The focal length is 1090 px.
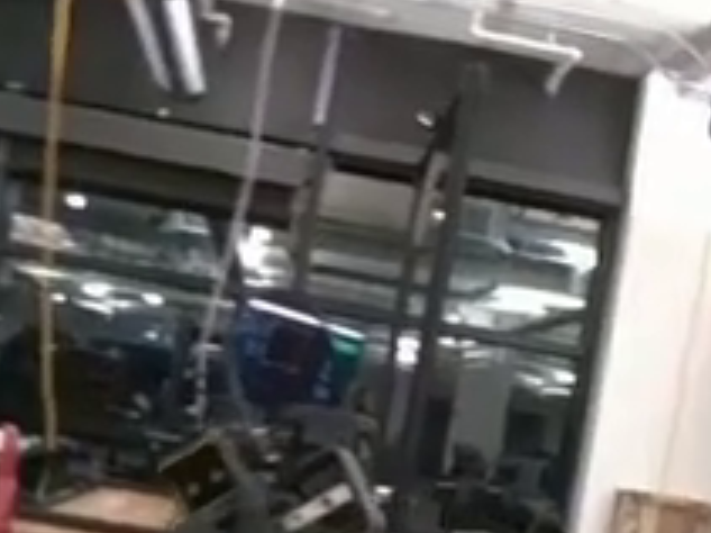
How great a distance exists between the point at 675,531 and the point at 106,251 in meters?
2.822

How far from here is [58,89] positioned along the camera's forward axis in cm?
497.8

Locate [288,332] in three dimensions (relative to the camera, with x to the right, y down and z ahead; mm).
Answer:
(-219, 219, 3537)

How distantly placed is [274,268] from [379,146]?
0.739m

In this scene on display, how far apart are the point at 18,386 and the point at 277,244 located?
1288mm

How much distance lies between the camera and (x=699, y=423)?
4.906 m

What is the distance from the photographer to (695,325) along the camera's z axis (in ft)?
16.359

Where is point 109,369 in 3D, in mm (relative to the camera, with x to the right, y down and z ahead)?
(-1065, 450, 4698)

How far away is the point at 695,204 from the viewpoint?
5099mm

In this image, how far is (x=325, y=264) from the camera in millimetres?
4916

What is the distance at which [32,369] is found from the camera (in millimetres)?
4670

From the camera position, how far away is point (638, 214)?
5.086 m

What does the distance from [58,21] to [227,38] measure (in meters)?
0.752

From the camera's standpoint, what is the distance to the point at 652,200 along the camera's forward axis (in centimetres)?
510.2

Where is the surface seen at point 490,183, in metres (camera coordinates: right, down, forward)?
(0.622, -0.369, 5.162)

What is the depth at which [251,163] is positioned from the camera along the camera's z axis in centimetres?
500.1
